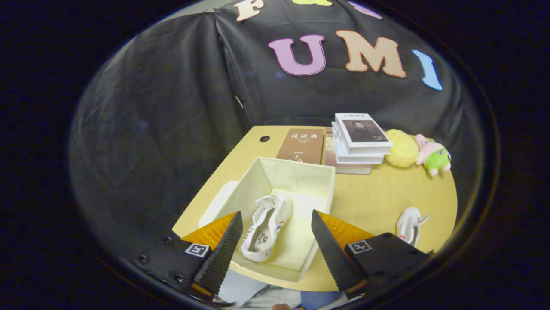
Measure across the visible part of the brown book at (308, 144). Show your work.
Real size ≈ 17.0 cm
Edges: (283, 141), (322, 147)
Size in pixels = sqrt((322 - 283)^2 + (147 - 141)^2) = 39 px
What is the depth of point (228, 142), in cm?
97.5
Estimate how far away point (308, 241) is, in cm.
29.5
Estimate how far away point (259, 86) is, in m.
0.839
